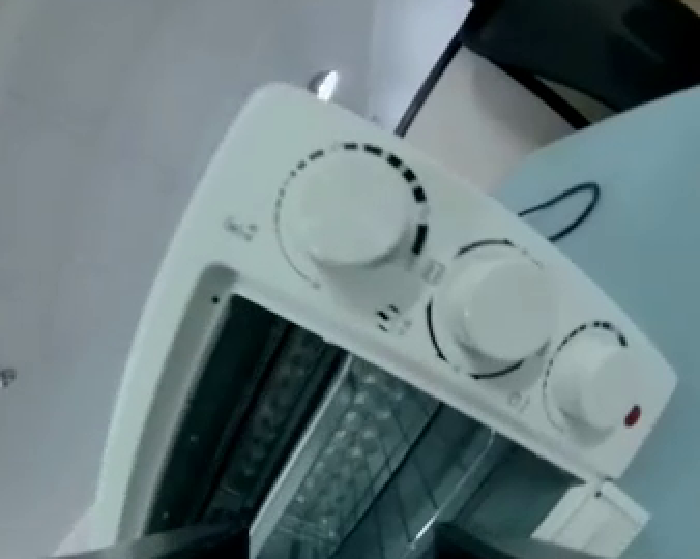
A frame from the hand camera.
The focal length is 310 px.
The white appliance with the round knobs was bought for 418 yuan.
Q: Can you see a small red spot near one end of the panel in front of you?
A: Yes, there is a small red spot near one end of the panel.
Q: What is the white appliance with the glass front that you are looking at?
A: It is a toaster oven.
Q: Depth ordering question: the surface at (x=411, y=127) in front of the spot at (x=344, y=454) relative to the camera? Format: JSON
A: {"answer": false}
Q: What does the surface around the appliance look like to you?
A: A plain, pale grey surface
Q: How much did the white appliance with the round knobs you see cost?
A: It cost 418 yuan.
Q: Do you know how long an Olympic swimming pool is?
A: 50 metres
